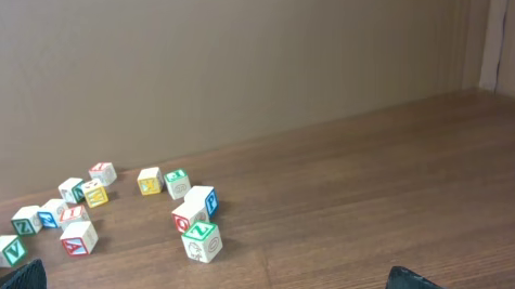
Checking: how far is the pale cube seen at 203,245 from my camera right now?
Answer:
Around 37.1cm.
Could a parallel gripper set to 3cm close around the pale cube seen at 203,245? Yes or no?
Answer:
No.
